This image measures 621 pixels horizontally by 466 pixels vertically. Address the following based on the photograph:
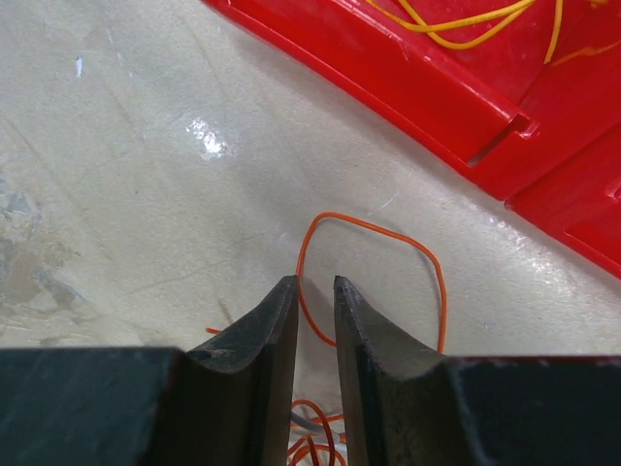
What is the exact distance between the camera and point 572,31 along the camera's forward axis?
0.409 feet

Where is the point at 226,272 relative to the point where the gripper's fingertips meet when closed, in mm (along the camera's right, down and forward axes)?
(-39, -3, 18)

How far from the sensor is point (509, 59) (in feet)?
0.435

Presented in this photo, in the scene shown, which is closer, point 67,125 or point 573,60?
point 573,60

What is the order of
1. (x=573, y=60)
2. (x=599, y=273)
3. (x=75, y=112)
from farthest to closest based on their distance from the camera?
(x=75, y=112)
(x=599, y=273)
(x=573, y=60)

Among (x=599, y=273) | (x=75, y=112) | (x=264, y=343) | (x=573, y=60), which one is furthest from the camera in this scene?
(x=75, y=112)

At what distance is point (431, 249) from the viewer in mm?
152

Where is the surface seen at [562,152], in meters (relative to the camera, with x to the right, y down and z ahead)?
(0.060, -0.021, 0.093)

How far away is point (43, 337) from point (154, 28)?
6.18 inches

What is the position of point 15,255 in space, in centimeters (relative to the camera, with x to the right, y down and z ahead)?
(-14.8, 0.8, 18.4)

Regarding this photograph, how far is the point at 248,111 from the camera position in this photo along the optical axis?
6.06 inches

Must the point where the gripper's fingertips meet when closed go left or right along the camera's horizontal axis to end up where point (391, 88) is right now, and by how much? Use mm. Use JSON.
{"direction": "right", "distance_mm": 22}

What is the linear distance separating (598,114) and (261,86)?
0.373 feet

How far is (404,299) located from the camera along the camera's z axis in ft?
0.514

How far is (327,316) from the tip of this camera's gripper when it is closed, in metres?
0.021

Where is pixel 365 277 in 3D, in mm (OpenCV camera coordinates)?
(19, 16, 158)

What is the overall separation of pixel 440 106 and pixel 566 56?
0.045 meters

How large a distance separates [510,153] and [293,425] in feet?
0.469

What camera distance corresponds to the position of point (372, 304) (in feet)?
0.523

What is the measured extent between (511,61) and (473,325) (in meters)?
0.100

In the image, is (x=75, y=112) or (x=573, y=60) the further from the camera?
(x=75, y=112)

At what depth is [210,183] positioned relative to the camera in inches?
6.37

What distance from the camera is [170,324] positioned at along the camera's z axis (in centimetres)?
17.6

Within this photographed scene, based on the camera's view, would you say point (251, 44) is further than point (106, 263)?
No

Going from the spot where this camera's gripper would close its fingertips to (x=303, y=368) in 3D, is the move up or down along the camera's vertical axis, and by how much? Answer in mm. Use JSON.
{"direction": "down", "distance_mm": 39}

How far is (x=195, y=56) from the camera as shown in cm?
15.4

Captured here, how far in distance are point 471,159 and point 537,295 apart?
2.82 inches
